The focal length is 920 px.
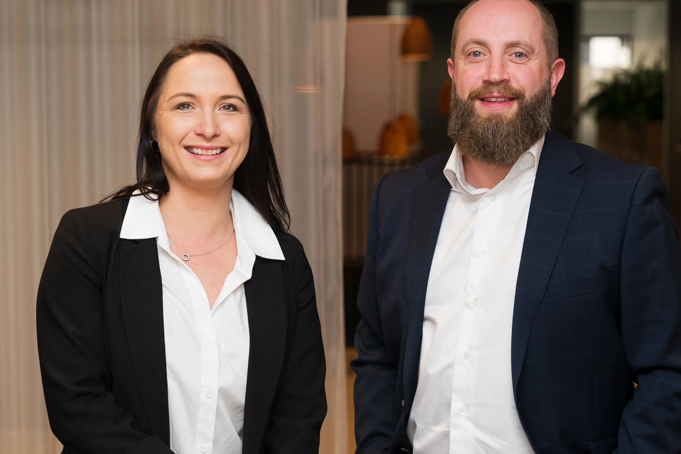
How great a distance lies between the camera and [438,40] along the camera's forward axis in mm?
14685

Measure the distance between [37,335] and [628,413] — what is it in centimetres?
150

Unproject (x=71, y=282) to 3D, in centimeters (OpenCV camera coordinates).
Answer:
(-54, 11, 188)

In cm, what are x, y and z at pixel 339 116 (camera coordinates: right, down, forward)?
(0, -34, 288)

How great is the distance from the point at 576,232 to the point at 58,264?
104 centimetres

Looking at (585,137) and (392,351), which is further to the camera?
(585,137)

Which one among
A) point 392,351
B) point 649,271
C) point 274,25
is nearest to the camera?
point 649,271

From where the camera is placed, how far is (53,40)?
293 centimetres

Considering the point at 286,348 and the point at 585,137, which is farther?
the point at 585,137

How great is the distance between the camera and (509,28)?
185 centimetres

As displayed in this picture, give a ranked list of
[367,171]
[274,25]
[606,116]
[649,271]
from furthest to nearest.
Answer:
[606,116] > [367,171] > [274,25] > [649,271]

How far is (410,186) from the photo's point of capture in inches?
82.0

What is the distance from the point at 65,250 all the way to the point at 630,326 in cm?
114

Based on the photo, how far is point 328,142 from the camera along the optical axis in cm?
290

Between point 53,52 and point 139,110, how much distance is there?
34 cm

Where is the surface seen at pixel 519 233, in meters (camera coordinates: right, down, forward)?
(0.37, 0.01, 1.87)

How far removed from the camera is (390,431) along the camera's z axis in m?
2.05

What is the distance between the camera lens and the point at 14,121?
2959mm

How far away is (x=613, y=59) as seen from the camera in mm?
15237

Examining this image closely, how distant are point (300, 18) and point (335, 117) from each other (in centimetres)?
32

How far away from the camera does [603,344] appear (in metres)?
1.79

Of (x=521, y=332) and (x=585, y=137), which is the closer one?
(x=521, y=332)

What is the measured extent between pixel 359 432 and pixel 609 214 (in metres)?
0.75
